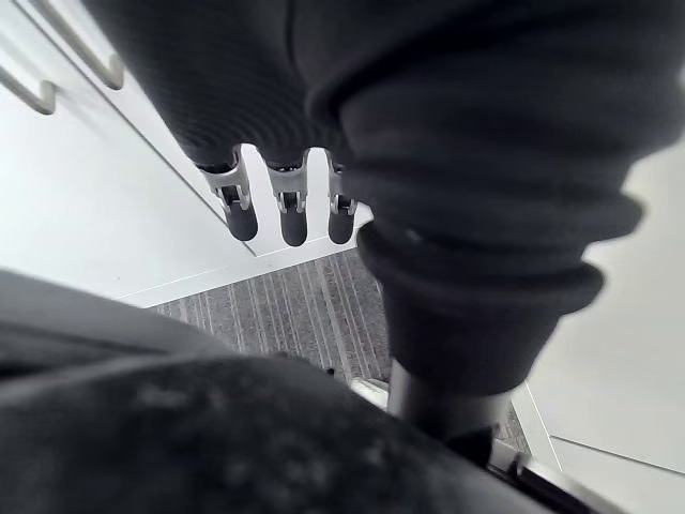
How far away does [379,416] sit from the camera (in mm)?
61

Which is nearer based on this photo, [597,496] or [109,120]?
[597,496]

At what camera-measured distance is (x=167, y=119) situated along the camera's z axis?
8.4 cm

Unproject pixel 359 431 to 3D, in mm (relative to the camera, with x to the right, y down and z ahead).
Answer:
(1, 28, 55)

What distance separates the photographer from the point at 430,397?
0.239 feet

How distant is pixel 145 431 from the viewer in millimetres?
45

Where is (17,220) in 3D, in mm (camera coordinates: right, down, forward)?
(-414, -57, 393)

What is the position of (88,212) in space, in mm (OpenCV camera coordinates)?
(-331, -67, 403)

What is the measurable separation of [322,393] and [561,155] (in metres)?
0.057

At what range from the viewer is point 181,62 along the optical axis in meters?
0.065

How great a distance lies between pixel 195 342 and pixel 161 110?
5.8 centimetres

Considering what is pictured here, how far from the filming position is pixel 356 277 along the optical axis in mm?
646

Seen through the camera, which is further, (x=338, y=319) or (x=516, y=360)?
(x=338, y=319)

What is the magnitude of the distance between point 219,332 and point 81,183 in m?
0.372

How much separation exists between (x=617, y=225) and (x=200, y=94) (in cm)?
9.0

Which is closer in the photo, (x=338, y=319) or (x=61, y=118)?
(x=61, y=118)

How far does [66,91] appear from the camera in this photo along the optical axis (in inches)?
10.53

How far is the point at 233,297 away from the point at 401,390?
64.5cm

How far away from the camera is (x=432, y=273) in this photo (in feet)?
0.201

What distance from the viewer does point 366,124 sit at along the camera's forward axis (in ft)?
0.202

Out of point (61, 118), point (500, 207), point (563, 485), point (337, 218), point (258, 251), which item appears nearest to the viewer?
point (500, 207)

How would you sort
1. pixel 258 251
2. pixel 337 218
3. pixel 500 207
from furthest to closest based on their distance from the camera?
1. pixel 258 251
2. pixel 337 218
3. pixel 500 207

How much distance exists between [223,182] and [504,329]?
116 millimetres
